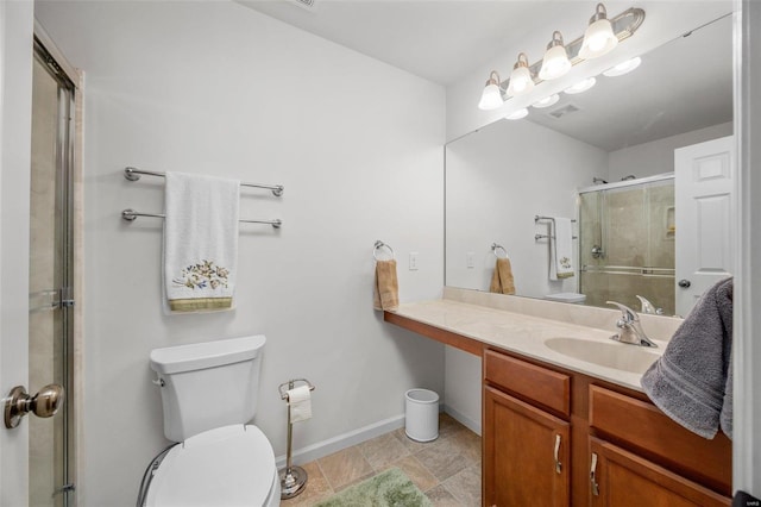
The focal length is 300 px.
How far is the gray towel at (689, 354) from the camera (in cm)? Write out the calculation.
Opposite edges: (729, 277), (729, 438)
True size: about 36.6 cm
Apparent size = 438 - 277 = 161 px
Depth = focal length * true size / apparent size = 300 * 36.6 / 161 = 68.2 cm
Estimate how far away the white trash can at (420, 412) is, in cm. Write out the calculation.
Opposite edges: (421, 388), (421, 442)
True size: about 34.3 cm
Apparent size = 442 - 388 = 54 px
Depth = focal length * true size / apparent size = 300 * 34.3 / 54 = 190.6 cm
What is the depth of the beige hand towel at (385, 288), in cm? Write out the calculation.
Opposite edges: (383, 260), (386, 310)
True size: about 31.5 cm
Apparent size = sqrt((386 - 383)^2 + (310 - 260)^2) = 50 px
Depth = focal length * true size / apparent size = 300 * 31.5 / 50 = 189.0 cm
